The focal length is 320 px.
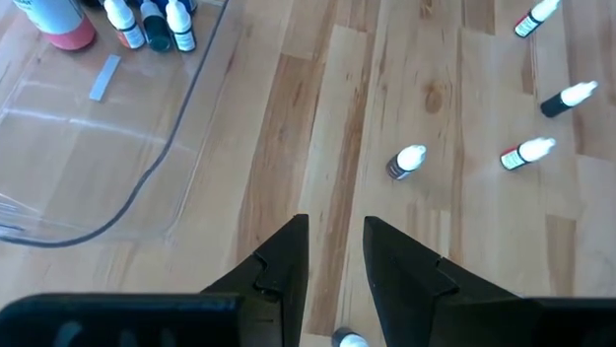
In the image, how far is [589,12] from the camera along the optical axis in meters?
0.39

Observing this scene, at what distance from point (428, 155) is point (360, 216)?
0.09 meters

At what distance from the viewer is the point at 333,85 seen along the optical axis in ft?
0.98

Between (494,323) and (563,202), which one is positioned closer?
(494,323)

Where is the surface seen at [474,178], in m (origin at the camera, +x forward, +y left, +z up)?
(0.291, -0.154, -0.005)

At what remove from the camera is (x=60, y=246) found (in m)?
0.23

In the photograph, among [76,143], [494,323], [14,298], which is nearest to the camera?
[494,323]

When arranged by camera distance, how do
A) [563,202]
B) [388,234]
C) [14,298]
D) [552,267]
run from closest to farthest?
[388,234]
[14,298]
[552,267]
[563,202]

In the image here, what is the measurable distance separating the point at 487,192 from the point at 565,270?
94mm

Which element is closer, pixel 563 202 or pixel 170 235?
pixel 170 235

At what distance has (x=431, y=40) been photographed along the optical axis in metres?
0.33

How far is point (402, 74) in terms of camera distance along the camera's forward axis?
315mm

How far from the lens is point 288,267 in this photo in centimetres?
6.8

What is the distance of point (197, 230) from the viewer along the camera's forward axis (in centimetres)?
24.2

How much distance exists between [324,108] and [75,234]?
0.22m

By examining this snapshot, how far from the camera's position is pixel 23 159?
0.24 metres

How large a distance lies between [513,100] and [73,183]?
0.41m

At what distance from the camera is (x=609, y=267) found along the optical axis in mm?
282

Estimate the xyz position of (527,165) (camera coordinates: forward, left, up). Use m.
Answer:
(0.304, -0.213, 0.008)

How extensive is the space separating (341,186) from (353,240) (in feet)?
0.15

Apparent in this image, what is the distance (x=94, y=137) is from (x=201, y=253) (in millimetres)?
126

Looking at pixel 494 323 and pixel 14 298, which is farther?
pixel 14 298

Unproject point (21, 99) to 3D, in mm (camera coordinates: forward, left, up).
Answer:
(252, 225, 58)
